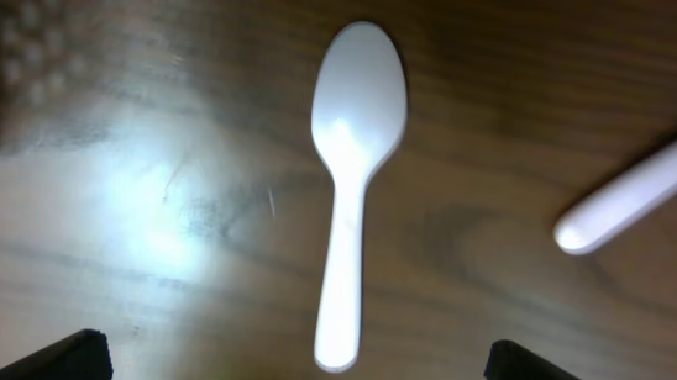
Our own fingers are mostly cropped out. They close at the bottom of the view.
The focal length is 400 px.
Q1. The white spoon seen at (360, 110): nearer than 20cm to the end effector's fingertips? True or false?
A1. true

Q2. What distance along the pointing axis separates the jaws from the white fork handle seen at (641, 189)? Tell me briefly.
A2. About 8.8cm along the axis.

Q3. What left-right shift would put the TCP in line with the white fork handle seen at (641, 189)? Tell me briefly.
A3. Looks like 14.7cm right.

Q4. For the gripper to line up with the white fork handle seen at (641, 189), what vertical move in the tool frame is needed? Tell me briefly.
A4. Approximately 1.3cm up.

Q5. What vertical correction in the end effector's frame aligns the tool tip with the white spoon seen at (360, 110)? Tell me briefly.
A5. Move 4.7cm up.

